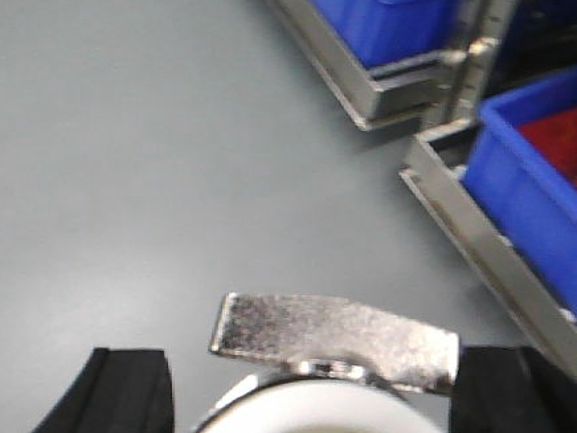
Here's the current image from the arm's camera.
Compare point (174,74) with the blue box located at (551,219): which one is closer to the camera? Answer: the blue box located at (551,219)
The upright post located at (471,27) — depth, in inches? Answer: 44.0 inches
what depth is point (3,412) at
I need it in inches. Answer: 44.4 inches
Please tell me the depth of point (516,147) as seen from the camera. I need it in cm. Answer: 100.3 centimetres
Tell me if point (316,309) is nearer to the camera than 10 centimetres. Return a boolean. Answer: false
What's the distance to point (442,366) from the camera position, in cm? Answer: 14.8 centimetres
